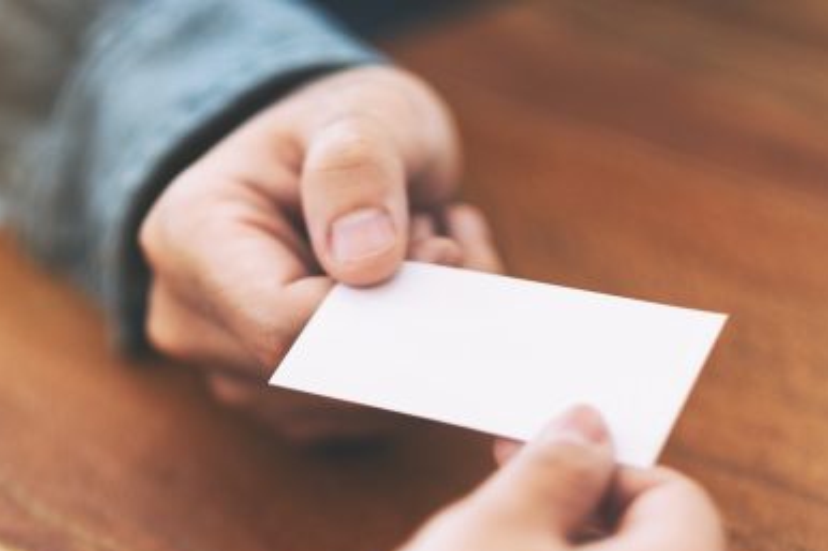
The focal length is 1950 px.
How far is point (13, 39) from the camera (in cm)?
56.1
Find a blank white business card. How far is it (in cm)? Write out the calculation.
Pixel: (503, 352)
Opposite edges: (297, 339), (700, 369)
Apparent span = √((700 - 297)² + (369 - 339)²) = 404 px
Physical span ≈ 8.4 cm
Distance from the camera = focal length · physical span / apparent span = 1950 · 8.4 / 404 = 40.5 cm
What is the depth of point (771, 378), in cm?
49.1
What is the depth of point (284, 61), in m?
0.485
